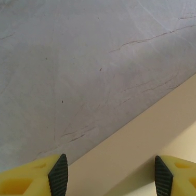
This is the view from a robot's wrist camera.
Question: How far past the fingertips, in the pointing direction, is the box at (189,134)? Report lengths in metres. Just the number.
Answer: 0.012

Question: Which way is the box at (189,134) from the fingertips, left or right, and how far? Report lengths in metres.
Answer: right 0.039

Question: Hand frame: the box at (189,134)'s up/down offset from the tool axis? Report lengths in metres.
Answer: up 0.008

